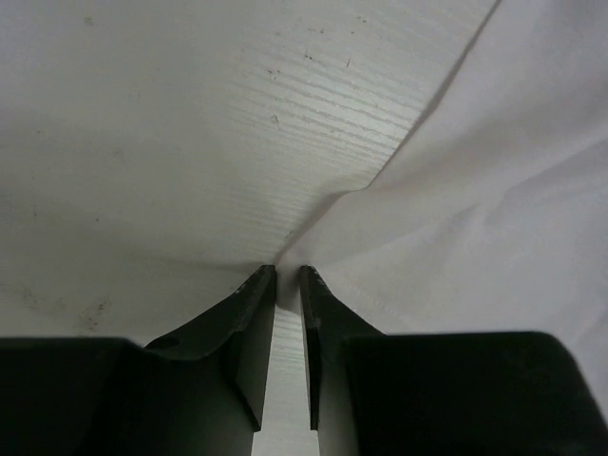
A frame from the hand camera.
Which has the lower depth value, the surface at [376, 48] or the surface at [592, 142]? Answer in JSON.
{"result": "surface at [376, 48]"}

Give me the range from the camera to the surface at [577, 199]. Answer in cm. Answer in JSON.
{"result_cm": 18.6}

So how far is the surface at [592, 142] from the surface at [311, 329] in cm? Answer in JSON.
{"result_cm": 18.3}

Tell which is farther away: the surface at [359, 295] or the surface at [311, 329]. Answer in JSON.
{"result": "surface at [359, 295]"}

how far away is the surface at [292, 326] from the camera in this shot
Answer in cm. Answer in JSON.
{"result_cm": 16.1}

